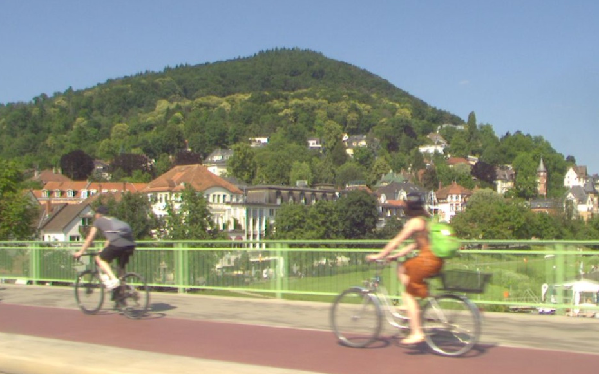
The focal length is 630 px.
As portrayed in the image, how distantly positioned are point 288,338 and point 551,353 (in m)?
3.03

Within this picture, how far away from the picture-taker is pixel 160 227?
80.1 meters

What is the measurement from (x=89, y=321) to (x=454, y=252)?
5.80 metres

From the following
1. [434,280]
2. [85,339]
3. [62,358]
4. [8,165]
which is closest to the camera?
[434,280]

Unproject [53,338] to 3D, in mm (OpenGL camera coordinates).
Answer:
(-3120, -1865, -8059)

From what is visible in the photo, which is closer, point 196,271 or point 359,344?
point 359,344

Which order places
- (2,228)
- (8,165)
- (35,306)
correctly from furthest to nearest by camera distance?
1. (8,165)
2. (2,228)
3. (35,306)

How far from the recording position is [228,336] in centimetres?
797

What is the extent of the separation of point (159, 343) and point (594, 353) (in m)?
4.96

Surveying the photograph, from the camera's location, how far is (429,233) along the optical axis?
6.49 meters

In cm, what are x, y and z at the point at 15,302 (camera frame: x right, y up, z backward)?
(-542, -213, -1225)

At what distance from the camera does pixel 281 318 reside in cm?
923

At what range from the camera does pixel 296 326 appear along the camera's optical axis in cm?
861

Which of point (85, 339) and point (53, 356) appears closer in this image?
point (53, 356)

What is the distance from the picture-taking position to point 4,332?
8688mm

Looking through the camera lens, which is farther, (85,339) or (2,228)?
(2,228)

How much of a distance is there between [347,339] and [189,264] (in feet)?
21.1

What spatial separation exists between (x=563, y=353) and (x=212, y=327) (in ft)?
14.8

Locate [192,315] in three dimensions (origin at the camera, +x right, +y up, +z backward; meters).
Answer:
(-1.66, -1.93, -9.80)

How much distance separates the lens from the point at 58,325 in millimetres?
9139

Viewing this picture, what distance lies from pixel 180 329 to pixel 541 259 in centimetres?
521

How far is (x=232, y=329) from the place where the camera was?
28.0ft

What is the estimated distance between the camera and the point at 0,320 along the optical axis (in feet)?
31.8
